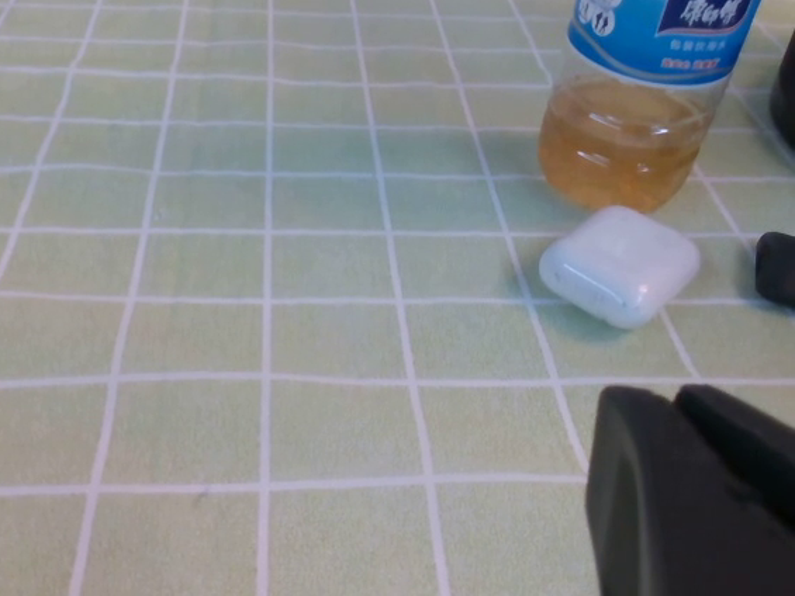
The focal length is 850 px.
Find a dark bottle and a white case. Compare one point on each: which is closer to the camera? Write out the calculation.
Dark bottle: pixel (784, 90), depth ≈ 40.1 cm
White case: pixel (621, 264), depth ≈ 29.3 cm
Comparison: 29.3 < 40.1
Closer: white case
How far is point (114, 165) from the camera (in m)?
0.356
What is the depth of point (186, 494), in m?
0.239
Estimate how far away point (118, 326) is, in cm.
28.6
